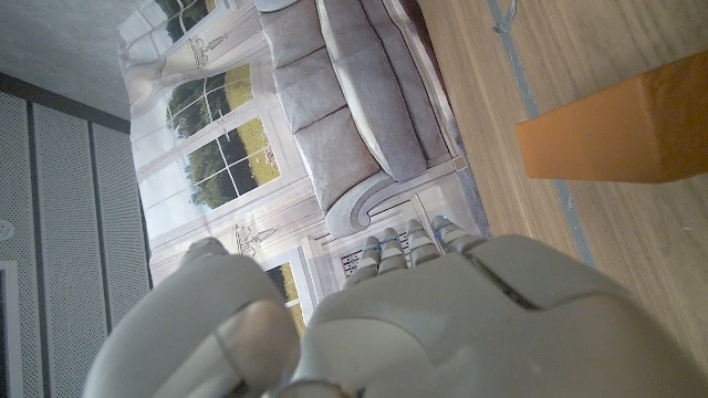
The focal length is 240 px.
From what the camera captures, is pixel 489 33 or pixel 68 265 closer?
pixel 489 33

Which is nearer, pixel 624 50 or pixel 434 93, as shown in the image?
pixel 624 50

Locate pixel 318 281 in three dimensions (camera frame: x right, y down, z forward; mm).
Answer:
(-84, 145, 552)

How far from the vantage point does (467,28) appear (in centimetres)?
34.6

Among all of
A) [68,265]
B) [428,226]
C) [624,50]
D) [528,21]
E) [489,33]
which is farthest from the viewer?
[68,265]

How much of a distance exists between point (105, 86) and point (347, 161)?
4.210 feet

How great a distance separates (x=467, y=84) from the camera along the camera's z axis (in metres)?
0.40

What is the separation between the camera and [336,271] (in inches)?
21.54

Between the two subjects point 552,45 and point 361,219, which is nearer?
point 552,45

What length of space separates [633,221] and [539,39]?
0.499 feet

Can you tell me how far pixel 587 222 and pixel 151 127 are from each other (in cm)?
95.0

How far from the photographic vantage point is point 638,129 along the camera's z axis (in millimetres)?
93

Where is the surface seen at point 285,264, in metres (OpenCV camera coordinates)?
(-0.163, 0.116, 0.576)

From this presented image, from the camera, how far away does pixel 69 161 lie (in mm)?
1062

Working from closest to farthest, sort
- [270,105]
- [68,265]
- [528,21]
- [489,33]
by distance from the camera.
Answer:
1. [528,21]
2. [489,33]
3. [270,105]
4. [68,265]

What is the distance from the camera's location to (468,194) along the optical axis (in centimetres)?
50.8

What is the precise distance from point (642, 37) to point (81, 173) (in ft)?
5.46

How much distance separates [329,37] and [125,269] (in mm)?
1275

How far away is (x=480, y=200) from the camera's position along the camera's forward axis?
50.1cm

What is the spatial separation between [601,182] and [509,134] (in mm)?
139

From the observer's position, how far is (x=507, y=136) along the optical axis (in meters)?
0.32

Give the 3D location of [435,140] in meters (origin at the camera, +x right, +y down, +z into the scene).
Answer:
(0.175, -0.141, 0.535)

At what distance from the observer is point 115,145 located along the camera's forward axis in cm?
121.4
